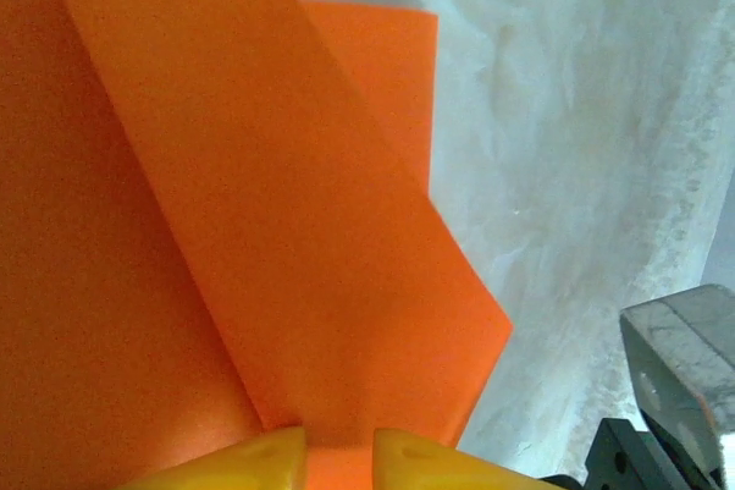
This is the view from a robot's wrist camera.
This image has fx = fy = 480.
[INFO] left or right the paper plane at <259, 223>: left
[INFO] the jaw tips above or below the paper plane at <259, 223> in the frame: below
